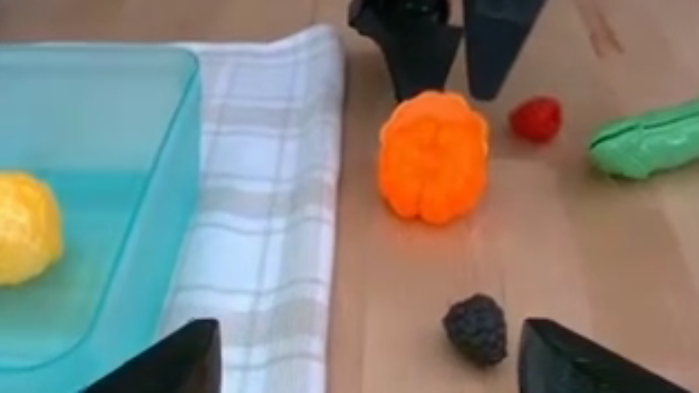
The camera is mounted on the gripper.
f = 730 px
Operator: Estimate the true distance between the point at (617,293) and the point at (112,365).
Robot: ~20.8 cm.
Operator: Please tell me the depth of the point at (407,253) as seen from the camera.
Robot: ~32.8 cm.
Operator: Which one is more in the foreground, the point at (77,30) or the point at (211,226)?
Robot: The point at (211,226).
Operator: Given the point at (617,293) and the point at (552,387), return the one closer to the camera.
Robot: The point at (552,387).
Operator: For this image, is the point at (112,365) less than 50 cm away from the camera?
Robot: Yep.
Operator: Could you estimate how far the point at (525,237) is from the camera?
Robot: ~33.8 cm.
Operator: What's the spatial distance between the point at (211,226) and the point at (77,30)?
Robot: ~24.6 cm.
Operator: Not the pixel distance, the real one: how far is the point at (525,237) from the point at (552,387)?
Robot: ~25.1 cm.
